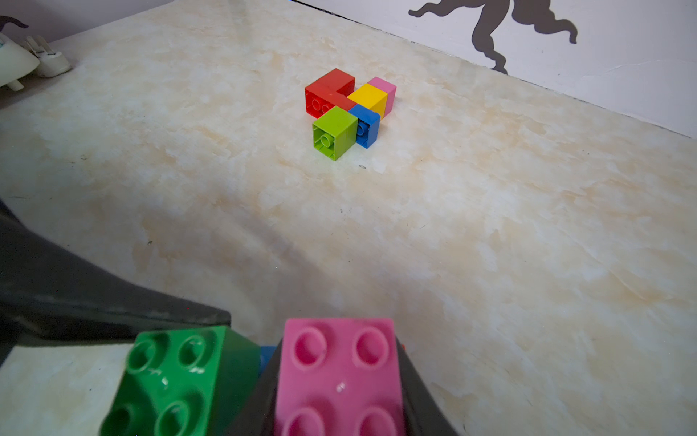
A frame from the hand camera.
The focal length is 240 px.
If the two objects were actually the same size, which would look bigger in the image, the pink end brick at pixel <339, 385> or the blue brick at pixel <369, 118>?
The pink end brick.
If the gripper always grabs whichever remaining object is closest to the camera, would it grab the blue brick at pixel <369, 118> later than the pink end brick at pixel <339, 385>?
Yes.
